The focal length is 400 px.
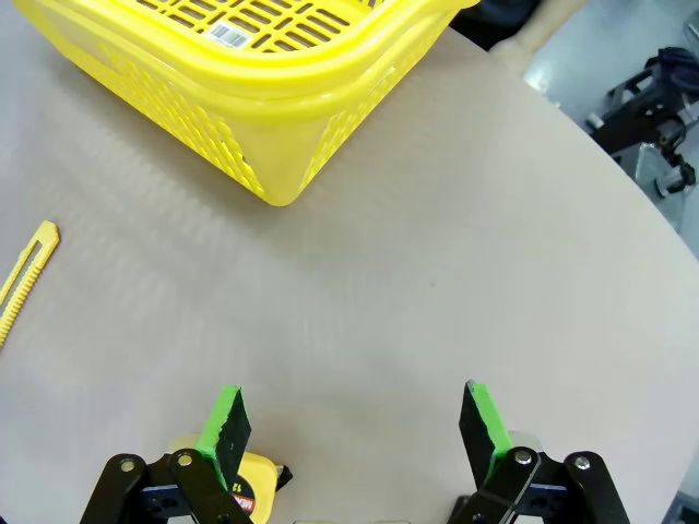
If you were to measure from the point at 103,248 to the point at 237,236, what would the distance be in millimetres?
100

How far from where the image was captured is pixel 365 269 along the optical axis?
264 millimetres

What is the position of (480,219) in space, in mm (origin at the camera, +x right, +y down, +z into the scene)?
(96, -39, 282)

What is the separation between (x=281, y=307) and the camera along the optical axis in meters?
0.252

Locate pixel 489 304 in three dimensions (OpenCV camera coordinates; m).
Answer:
(0.100, 0.022, 0.271)

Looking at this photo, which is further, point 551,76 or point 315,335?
point 551,76

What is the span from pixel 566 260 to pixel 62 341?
0.385 meters

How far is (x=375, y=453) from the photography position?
0.242 m

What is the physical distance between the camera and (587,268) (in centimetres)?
29.0

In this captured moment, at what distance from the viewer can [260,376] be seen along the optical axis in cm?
24.2

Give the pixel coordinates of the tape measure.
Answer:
(257, 485)

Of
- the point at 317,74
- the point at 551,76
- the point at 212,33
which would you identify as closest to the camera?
the point at 317,74

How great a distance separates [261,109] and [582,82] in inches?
81.26

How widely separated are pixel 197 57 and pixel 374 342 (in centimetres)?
21.1

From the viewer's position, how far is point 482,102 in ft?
0.995

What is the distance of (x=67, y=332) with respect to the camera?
0.227 meters

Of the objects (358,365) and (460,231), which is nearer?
(358,365)

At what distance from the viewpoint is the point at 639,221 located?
30.9 cm
